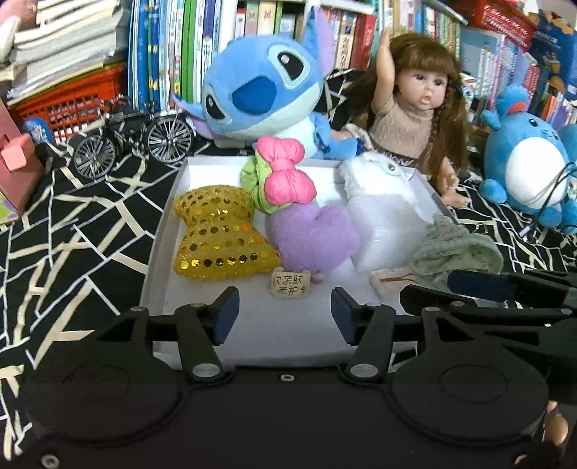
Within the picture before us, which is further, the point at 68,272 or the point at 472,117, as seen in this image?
the point at 472,117

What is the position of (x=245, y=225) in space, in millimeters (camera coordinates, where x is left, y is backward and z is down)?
(33, -215, -2)

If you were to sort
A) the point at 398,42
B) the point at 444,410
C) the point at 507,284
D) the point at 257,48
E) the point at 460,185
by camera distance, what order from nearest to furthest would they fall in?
1. the point at 444,410
2. the point at 507,284
3. the point at 257,48
4. the point at 398,42
5. the point at 460,185

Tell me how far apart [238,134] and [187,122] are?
91 millimetres

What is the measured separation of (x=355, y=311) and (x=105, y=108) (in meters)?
0.353

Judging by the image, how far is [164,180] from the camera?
0.304 m

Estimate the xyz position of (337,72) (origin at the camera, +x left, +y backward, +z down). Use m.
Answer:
(-0.074, -0.342, -0.227)

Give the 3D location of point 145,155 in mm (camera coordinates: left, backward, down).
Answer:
(192, -323, -98)

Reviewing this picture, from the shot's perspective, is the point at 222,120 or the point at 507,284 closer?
the point at 507,284

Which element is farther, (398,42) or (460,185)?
(460,185)

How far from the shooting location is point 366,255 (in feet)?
0.700

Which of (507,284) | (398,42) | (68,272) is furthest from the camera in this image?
(398,42)

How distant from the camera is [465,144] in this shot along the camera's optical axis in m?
0.308

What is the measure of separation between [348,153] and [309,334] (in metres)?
0.215

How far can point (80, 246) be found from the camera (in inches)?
8.27

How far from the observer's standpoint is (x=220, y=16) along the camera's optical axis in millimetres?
260

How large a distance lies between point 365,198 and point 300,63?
6.20 inches

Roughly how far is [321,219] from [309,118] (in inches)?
5.47

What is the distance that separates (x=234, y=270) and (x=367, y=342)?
0.458 ft

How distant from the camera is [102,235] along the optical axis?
0.226 meters

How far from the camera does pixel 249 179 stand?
10.12 inches

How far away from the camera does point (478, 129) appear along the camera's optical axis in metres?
0.418

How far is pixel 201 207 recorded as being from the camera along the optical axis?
22.2 centimetres
